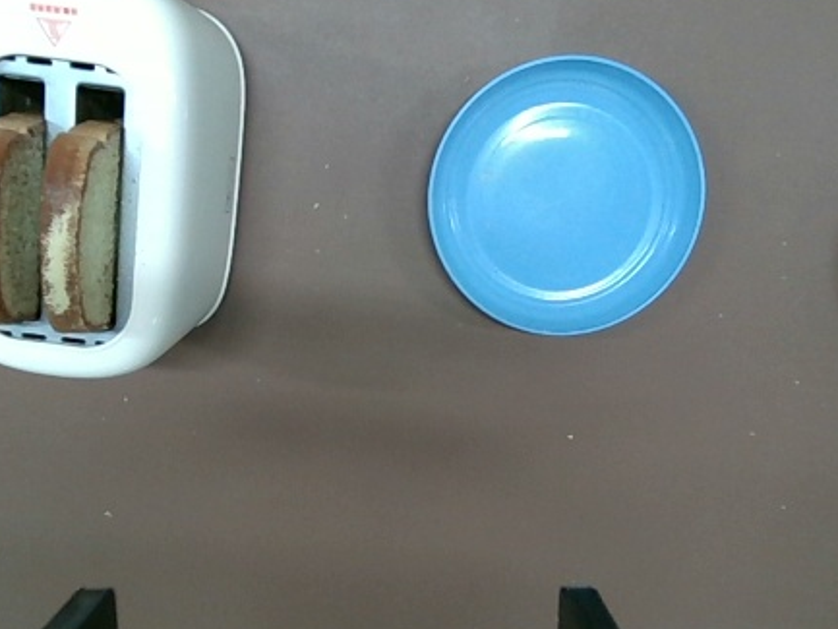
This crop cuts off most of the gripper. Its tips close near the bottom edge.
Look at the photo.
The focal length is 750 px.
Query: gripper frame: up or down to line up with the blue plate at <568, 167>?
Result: up
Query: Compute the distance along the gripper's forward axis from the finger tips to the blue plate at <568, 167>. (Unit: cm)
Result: 39.4
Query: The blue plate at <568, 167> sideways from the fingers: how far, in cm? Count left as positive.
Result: -14.1
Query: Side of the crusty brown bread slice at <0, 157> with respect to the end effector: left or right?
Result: left
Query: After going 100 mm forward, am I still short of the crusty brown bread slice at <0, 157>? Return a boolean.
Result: True
